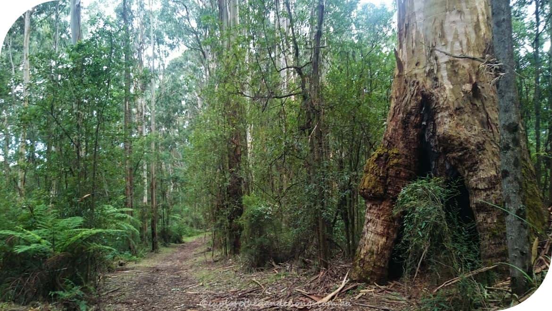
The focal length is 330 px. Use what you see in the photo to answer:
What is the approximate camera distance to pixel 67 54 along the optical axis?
4.83m

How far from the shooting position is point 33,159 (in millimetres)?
4676

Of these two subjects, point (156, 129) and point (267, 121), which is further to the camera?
point (156, 129)

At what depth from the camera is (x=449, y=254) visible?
3.21 metres

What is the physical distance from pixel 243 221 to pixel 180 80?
1653cm

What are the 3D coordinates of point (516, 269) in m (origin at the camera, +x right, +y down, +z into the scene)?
(2.01, 0.95, 2.78)

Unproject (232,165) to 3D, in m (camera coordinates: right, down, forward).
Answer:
(-1.21, 0.28, 9.34)

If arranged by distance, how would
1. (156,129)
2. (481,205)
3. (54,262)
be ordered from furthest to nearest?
(156,129), (54,262), (481,205)

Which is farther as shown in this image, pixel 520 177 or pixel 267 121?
pixel 267 121

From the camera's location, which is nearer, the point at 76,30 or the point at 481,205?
the point at 481,205

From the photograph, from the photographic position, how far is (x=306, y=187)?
5457 mm

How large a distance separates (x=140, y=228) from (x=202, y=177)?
17.5 feet

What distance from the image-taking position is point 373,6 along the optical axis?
5.94m

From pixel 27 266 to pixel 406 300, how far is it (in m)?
4.46

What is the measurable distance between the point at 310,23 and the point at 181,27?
1249 cm

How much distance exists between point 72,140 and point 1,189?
4.49 ft

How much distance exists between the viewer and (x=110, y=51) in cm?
509

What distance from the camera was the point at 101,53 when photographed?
4957 mm

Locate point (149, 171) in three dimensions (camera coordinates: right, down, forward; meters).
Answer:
(-5.67, 0.73, 14.95)

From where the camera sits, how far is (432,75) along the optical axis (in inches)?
155

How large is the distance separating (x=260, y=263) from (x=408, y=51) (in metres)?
5.06

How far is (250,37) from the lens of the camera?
586cm

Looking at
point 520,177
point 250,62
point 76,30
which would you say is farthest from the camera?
point 250,62
